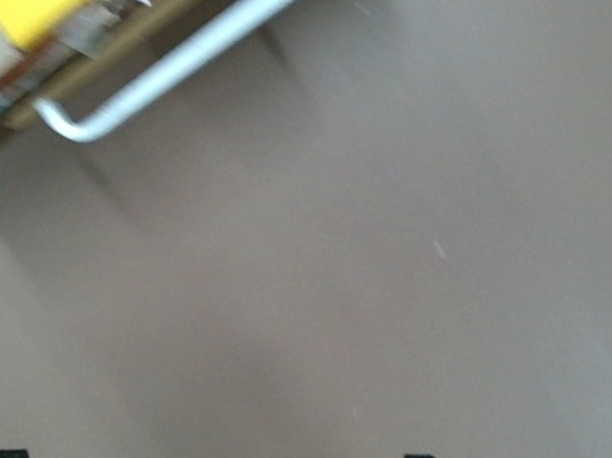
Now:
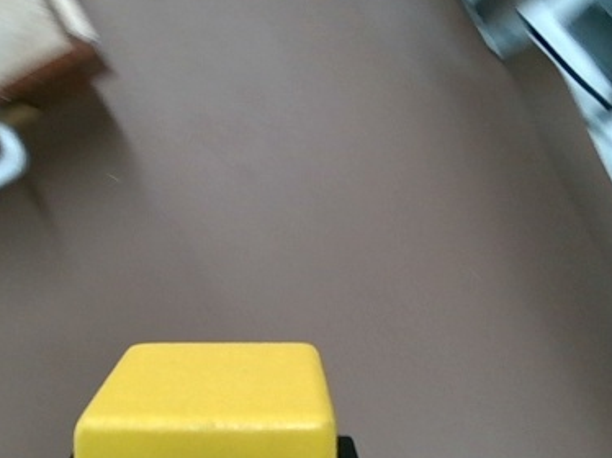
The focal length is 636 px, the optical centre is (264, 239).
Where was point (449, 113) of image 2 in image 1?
out of view
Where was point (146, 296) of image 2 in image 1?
[411, 151]
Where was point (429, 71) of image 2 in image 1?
out of view
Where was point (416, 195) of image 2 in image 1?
out of view
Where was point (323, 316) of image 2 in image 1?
out of view
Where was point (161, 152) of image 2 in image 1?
out of view
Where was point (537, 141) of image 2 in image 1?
out of view
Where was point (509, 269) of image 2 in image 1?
out of view
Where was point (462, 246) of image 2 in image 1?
out of view
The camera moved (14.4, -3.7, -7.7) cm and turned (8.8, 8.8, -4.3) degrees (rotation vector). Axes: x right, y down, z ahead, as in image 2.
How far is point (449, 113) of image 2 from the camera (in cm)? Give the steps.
Match in image 1: out of view, so can't triangulate
Estimated depth ≈ 59.1 cm
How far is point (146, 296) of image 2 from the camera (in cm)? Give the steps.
Match in image 1: (411, 151)
Lens distortion: small
With the camera's turn undone = (411, 151) rotated by (-8.8, -8.8, 4.3) degrees = (312, 258)
Disparity in x = 312 − 146 = 166 px
Pixels from centre = 312 − 264 = 48 px
Depth = (focal length × move right − pixels from centre × move ahead) / disparity = (636 × 14.4 − 48 × (-7.7)) / 166 = (9158.4 − (-369.6)) / 166 = 9528 / 166 = 57.4 cm
